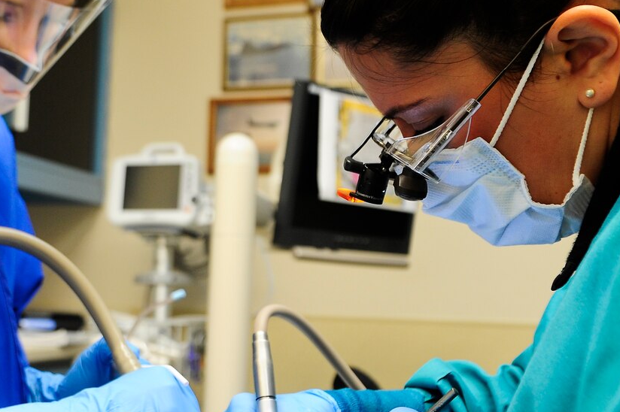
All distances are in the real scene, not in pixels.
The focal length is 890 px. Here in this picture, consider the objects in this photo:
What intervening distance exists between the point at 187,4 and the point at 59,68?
57cm

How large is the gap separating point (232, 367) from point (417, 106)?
41.9 inches

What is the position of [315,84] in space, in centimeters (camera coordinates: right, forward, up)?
(1, 242, 32)

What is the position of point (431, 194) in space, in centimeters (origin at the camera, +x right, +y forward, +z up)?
(14, 107, 1)

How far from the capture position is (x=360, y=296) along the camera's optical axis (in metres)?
3.20

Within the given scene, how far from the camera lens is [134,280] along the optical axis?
320 centimetres

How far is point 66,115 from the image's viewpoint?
3.36m

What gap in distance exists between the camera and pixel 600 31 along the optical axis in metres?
0.88

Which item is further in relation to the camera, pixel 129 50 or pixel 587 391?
pixel 129 50

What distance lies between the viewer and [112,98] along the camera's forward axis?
11.6ft

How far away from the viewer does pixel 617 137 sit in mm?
903

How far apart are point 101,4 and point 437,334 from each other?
2.01m

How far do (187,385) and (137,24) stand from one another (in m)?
2.58

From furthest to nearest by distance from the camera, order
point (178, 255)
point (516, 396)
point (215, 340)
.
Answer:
point (178, 255)
point (215, 340)
point (516, 396)

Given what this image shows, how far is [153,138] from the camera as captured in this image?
3462mm

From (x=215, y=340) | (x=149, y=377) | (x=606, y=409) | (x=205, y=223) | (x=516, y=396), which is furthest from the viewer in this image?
(x=205, y=223)

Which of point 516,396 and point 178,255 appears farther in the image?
point 178,255

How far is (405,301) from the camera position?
3.17 m

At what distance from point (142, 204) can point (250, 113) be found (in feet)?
2.50

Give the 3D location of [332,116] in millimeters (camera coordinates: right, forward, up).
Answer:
(57, 2450, 241)

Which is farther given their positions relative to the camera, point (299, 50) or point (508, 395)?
point (299, 50)

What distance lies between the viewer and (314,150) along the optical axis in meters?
2.46

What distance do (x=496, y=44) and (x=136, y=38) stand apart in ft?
9.22
